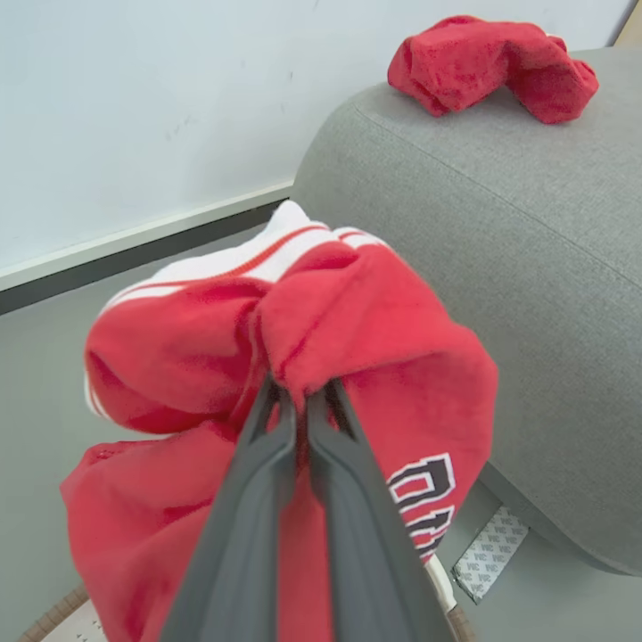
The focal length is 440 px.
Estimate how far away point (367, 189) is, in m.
0.44
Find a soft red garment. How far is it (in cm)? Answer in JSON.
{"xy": [466, 56], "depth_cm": 36.9}
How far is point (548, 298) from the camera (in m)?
0.35
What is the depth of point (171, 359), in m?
0.10
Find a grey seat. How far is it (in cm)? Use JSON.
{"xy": [633, 237], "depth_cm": 33.0}
